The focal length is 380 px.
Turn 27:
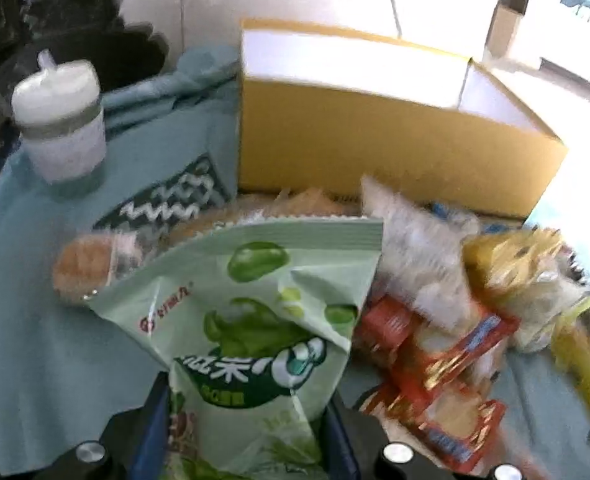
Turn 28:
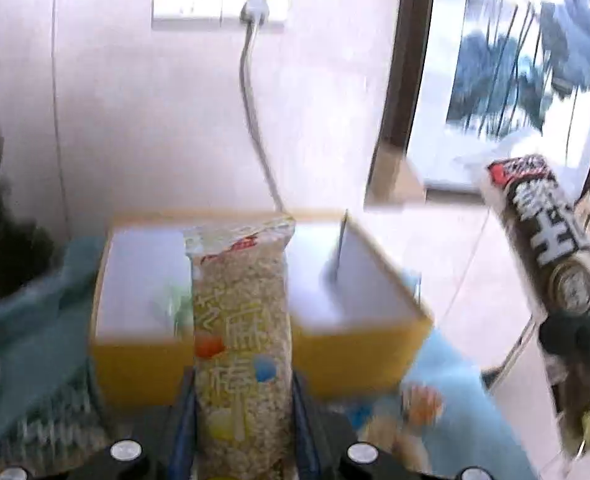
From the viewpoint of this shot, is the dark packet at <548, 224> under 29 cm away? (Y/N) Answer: Y
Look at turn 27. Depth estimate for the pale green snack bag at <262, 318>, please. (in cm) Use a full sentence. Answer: The pale green snack bag at <262, 318> lies at roughly 9.7 cm from the camera.
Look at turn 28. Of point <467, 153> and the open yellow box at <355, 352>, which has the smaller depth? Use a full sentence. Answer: For point <467, 153> versus the open yellow box at <355, 352>, closer to the camera is the open yellow box at <355, 352>.
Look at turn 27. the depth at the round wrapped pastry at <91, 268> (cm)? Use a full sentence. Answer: Seen from the camera, the round wrapped pastry at <91, 268> lies at a depth of 22.3 cm.
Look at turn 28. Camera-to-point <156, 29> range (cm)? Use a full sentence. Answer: The z-distance from the camera to point <156, 29> is 40.6 cm.
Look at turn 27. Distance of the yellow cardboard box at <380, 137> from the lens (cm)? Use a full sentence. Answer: The z-distance from the camera to the yellow cardboard box at <380, 137> is 29.8 cm.
